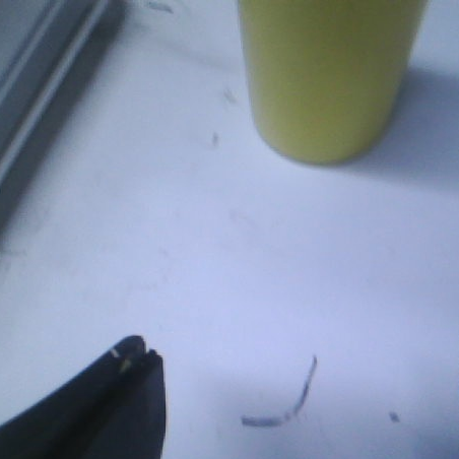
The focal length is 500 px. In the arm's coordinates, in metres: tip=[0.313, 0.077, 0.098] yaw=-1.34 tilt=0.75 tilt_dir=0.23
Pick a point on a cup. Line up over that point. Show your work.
Cup: pixel (327, 60)
Spot straight below the gripper: (313, 395)
Gap right in the picture ~ 0.007 m
Gap up in the picture ~ 0.106 m
Picture right, in the arm's axes = (cos(yaw), sin(yaw)) = (cos(-1.34), sin(-1.34)) = (0.229, -0.973)
Picture up, in the arm's axes = (-sin(yaw), cos(yaw)) = (0.973, 0.229)
Move = gap right * picture right + gap up * picture up = 0.007 * (0.229, -0.973) + 0.106 * (0.973, 0.229) = (0.105, 0.017) m
Goal = tip + move = (0.313, 0.077) + (0.105, 0.017) = (0.418, 0.094) m
Length of the move = sqrt(0.105**2 + 0.017**2) = 0.106 m
Already lined up (within 0.02 m)? 0.106 >= 0.02, so no
